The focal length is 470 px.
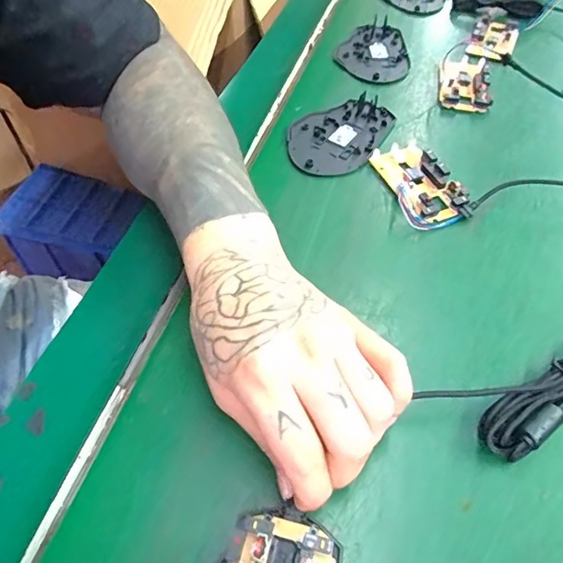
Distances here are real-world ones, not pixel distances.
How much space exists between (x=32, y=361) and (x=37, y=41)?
0.26 meters

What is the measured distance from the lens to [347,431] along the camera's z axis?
196 mm

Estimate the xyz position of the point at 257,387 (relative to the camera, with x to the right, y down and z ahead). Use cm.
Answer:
(-1.0, 4.5, 19.6)

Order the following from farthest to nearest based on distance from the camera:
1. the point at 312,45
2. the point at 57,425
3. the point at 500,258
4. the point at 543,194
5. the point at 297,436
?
the point at 312,45 → the point at 543,194 → the point at 500,258 → the point at 57,425 → the point at 297,436

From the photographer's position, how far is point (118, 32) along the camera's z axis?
12.49 inches

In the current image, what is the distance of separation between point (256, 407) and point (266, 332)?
3.2cm

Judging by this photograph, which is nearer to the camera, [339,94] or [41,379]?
[41,379]

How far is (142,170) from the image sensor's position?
30.5cm

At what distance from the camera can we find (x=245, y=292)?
226 millimetres

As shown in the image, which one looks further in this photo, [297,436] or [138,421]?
[138,421]

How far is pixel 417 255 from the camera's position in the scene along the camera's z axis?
32.7cm

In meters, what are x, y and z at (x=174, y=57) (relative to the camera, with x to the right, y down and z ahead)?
(-0.077, -0.161, 0.334)

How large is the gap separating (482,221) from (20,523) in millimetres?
338

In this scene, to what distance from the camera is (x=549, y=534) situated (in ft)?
0.73

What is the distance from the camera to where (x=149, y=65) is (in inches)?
12.53

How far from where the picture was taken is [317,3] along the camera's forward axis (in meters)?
1.04

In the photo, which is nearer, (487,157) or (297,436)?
(297,436)

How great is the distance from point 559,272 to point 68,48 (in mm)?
358

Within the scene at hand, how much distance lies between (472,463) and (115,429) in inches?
7.39

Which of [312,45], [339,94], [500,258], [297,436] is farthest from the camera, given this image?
[312,45]

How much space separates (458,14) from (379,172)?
0.31 metres

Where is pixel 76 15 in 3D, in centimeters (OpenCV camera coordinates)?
(-12.7, -16.5, 29.0)

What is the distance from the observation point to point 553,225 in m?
0.35
